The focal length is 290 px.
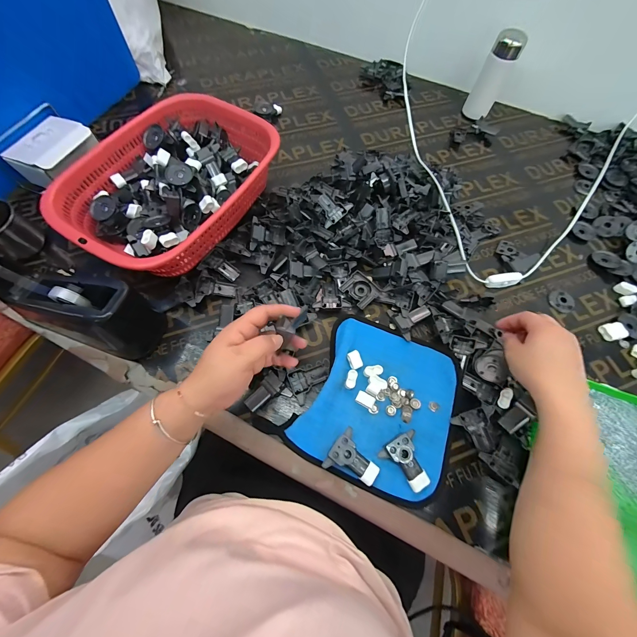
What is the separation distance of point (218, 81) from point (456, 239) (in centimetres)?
66.3

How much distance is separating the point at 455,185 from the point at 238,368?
20.59 inches

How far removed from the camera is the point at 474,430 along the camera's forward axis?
390 mm

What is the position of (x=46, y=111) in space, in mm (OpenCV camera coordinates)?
(-496, -377, 511)

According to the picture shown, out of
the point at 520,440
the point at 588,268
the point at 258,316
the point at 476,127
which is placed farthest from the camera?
the point at 476,127

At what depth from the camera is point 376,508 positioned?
1.172 feet

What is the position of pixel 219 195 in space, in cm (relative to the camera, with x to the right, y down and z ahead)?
(-17.1, -21.2, 48.8)

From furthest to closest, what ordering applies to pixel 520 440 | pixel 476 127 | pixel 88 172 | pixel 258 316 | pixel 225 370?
pixel 476 127
pixel 88 172
pixel 520 440
pixel 258 316
pixel 225 370

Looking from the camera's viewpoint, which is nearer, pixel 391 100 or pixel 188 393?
pixel 188 393

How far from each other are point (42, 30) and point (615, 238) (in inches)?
40.67

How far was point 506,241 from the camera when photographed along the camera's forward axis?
20.66 inches

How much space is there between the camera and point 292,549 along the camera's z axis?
0.973 ft

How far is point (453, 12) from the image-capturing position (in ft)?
2.00

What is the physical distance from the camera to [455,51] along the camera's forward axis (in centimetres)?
65.2

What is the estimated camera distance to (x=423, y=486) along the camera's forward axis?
1.196 ft

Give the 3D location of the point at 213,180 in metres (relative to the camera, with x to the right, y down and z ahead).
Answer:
(-0.182, -0.237, 0.488)

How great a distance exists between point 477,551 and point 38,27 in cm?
95.3

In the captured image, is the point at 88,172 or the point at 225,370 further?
the point at 88,172

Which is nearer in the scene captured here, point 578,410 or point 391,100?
point 578,410

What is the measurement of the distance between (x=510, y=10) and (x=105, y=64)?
33.05 inches

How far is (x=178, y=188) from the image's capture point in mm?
437

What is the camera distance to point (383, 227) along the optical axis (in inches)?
19.36

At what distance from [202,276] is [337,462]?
33.3cm
